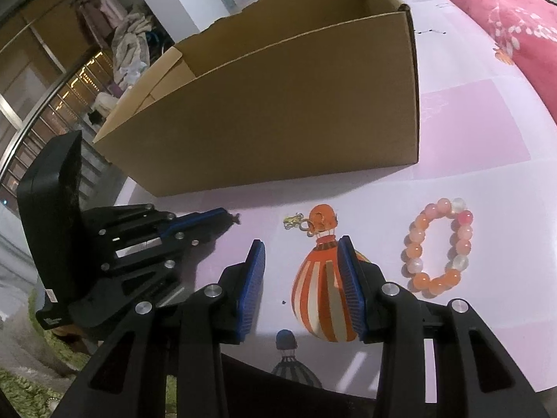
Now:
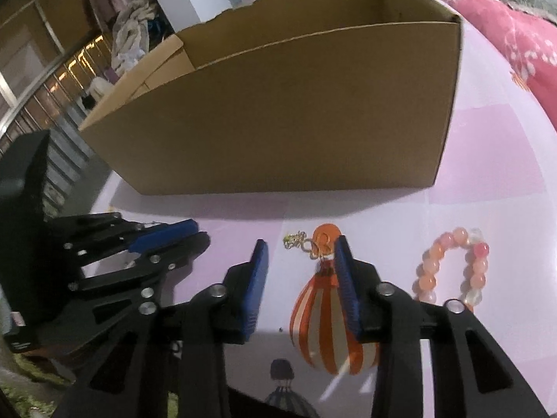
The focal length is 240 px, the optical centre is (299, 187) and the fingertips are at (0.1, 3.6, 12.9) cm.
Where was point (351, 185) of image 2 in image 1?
[341, 169]
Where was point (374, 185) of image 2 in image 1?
[362, 166]
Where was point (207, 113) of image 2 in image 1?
[206, 115]
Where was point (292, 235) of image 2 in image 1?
[291, 217]
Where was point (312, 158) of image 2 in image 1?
[300, 146]
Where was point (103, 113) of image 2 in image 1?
[114, 126]
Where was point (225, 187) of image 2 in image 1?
[229, 181]
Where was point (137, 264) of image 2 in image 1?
[163, 242]
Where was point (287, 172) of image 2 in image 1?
[281, 162]
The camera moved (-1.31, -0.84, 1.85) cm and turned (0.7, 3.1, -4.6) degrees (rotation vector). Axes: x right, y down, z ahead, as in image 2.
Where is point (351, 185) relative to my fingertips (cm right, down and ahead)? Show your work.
Match in image 1: (341, 169)
Lens distortion: small
With the camera's turn undone = (341, 169) rotated by (-0.7, -3.1, 4.6) degrees = (329, 175)
Disparity in x = 329 - 351 = -22 px
Pixels from centre = 329 - 299 = 30 px
Depth = (focal length * move right - pixels from centre * move ahead) / disparity = (240 * (-1.31) - 30 * 1.85) / (-22) = (-314.4 - 55.5) / (-22) = -369.9 / (-22) = 16.8 cm
Right of the camera = (x - centre x) * depth / focal length = (351 - 299) * 16.8 / 240 = 3.6 cm
Down from the camera = (y - centre y) * depth / focal length = (185 - 187) * 16.8 / 240 = -0.1 cm
Offset = (right, down, depth) - fingertips = (3.6, -0.1, 16.8) - (0.1, 3.6, 12.9) = (3.5, -3.7, 3.9) cm
Is that point where the fingertips would close? no
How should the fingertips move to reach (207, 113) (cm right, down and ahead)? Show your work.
Match in image 1: (206, 115)
Lens distortion: small
With the camera's turn undone = (206, 115) rotated by (-0.7, -3.1, 4.6) degrees = (197, 109)
Disparity in x = 197 - 207 = -10 px
Pixels from centre = 197 - 299 = -102 px
Depth = (focal length * move right - pixels from centre * move ahead) / disparity = (240 * (-1.31) - (-102) * 1.85) / (-10) = (-314.4 - (-188.7)) / (-10) = -125.7 / (-10) = 12.6 cm
Right of the camera: about -5.2 cm
Down from the camera: about -4.2 cm
Offset = (right, down, depth) - fingertips = (-5.2, -4.2, 12.6) - (0.1, 3.6, 12.9) = (-5.3, -7.8, -0.3) cm
Is that point where the fingertips would close? no
